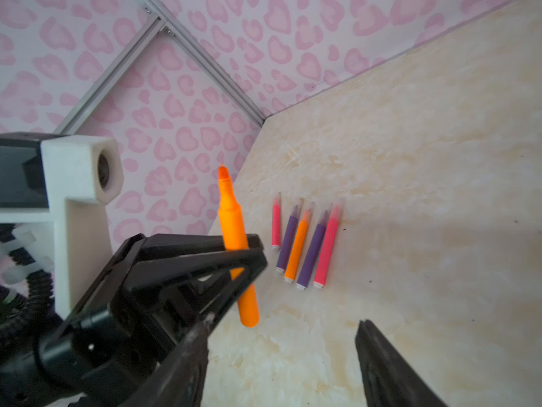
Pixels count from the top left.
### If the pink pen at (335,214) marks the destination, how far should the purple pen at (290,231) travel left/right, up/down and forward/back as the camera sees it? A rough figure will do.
7 cm right, 3 cm up, 5 cm back

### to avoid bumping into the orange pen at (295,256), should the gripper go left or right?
Left

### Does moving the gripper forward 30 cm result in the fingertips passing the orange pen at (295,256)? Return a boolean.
True

